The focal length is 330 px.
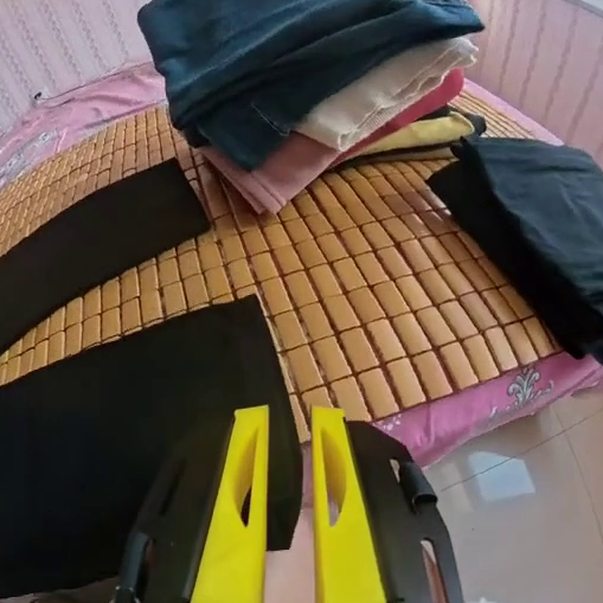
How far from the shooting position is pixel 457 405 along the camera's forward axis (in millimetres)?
270

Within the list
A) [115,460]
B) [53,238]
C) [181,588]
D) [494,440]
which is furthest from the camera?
[494,440]

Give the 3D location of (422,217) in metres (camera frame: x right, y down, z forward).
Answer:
(0.139, -0.104, 0.384)

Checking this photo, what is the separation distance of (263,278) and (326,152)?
15.9 centimetres

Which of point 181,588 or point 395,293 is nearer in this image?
point 181,588

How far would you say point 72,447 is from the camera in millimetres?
238

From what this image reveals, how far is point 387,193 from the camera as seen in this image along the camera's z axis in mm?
414

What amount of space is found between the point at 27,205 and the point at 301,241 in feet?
2.048

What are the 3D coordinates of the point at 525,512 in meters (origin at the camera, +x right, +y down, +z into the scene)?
(0.585, 0.479, 0.608)

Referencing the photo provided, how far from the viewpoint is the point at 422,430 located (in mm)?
268

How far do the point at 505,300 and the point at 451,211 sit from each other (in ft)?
0.399

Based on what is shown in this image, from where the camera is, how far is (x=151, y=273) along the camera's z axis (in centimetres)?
36.7

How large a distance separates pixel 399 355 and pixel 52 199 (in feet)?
2.237

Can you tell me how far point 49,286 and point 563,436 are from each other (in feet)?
3.919

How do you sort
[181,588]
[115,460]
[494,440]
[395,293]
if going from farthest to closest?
[494,440], [395,293], [115,460], [181,588]

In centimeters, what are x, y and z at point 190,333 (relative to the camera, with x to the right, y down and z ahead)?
(-10.3, 2.6, 30.0)

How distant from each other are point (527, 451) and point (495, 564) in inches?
12.24

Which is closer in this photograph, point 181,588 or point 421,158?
point 181,588

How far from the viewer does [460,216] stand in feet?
1.185

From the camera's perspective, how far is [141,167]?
0.544 meters

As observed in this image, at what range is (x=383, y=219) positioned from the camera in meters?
0.385

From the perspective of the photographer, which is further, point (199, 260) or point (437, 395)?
point (199, 260)

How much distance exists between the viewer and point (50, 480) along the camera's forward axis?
21.9cm
